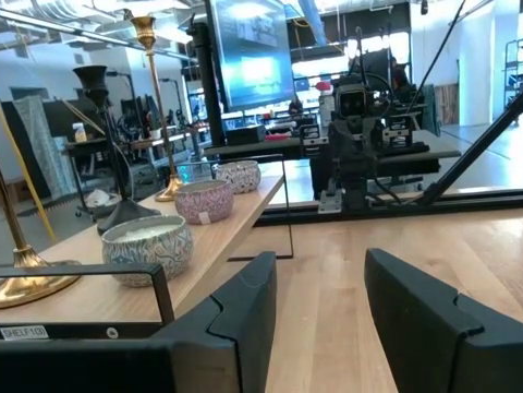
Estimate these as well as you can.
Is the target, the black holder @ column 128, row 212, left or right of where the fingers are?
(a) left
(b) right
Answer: a
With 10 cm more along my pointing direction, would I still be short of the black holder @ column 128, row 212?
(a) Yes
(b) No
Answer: a
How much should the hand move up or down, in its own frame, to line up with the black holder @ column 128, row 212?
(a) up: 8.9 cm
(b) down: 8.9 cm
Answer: b
